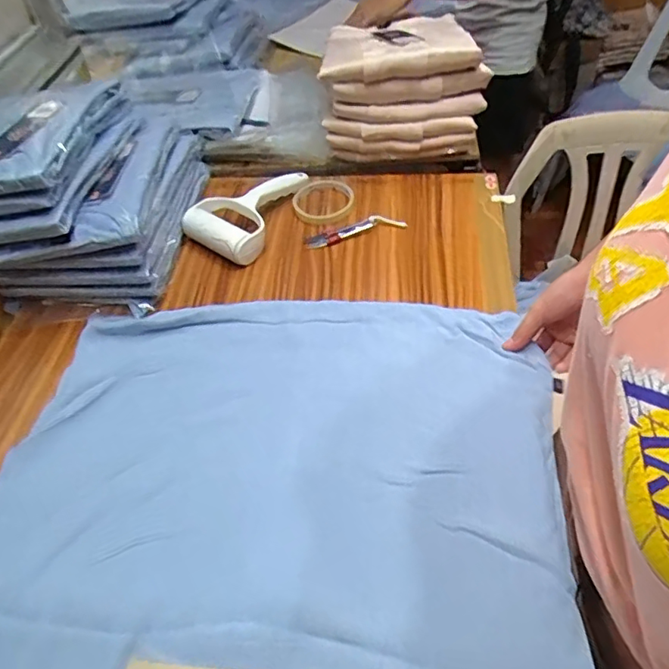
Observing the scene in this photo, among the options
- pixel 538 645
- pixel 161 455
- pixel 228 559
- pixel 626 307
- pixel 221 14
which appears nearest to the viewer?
pixel 626 307

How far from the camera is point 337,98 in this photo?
71.9 cm

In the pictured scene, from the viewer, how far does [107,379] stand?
58.3 centimetres

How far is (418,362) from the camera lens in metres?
0.57

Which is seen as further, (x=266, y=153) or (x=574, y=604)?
(x=266, y=153)

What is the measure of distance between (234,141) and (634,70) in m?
1.69

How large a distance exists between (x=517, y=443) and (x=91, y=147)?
590mm

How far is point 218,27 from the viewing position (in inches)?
40.41

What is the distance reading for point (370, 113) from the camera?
2.410ft

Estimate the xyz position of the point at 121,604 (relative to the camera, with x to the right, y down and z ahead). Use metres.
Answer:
(-0.174, 0.220, 0.434)

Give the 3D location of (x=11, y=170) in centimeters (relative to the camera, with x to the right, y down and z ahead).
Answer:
(-33.2, -16.8, 54.7)

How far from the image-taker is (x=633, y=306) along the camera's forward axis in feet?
0.81

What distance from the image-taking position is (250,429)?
0.54m

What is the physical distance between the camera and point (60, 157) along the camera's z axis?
1.852 feet

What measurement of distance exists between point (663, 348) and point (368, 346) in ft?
1.23

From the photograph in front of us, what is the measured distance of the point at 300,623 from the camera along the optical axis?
0.41 metres

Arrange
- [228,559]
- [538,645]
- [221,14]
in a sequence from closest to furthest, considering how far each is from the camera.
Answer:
[538,645] → [228,559] → [221,14]

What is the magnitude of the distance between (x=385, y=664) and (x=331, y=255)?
464 mm

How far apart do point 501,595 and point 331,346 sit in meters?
0.29

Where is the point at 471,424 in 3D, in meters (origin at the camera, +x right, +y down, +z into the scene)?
(0.132, 0.087, 0.511)

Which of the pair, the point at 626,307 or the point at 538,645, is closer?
the point at 626,307

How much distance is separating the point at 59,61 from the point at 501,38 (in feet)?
3.12

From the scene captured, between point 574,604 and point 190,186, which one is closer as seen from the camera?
point 574,604
